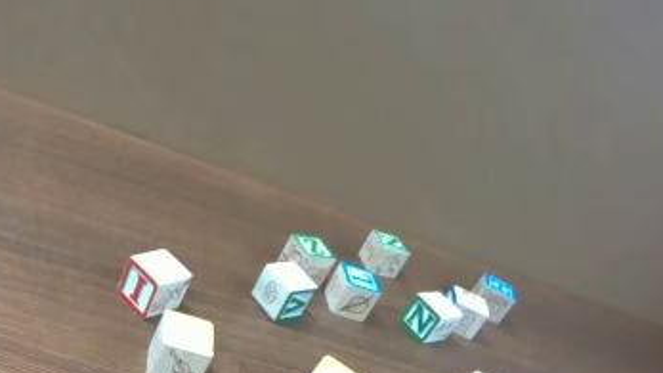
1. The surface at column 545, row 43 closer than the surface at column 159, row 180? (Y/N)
N
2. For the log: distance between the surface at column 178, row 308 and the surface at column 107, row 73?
about 10.9 inches
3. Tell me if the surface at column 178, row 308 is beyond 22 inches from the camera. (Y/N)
N
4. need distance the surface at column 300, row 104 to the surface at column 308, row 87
about 0.7 inches
